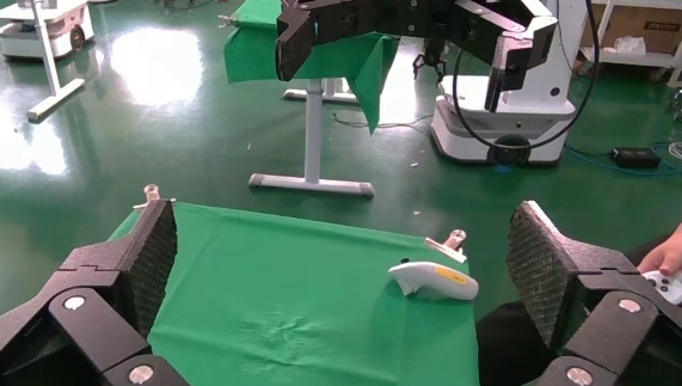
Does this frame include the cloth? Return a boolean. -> True
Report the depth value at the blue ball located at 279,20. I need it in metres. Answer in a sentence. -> I don't see the blue ball anywhere in the frame.
